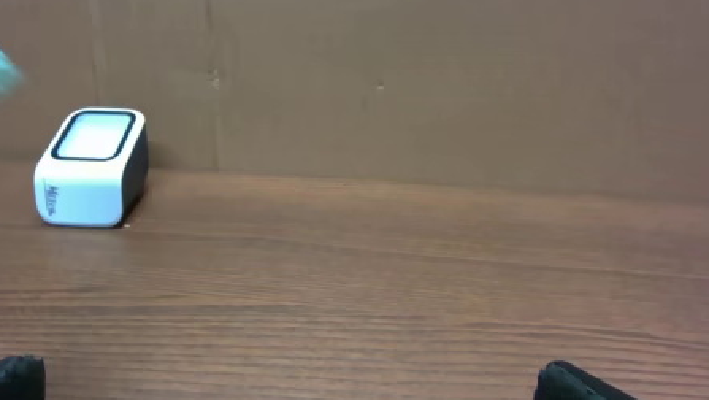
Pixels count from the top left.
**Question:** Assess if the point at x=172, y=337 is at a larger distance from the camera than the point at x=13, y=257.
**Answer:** no

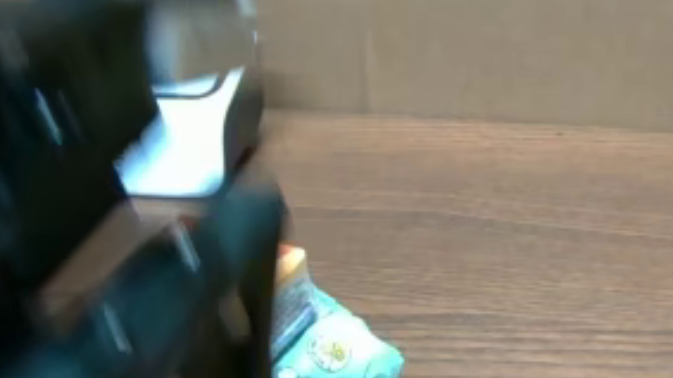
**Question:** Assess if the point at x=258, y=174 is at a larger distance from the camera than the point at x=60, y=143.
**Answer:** yes

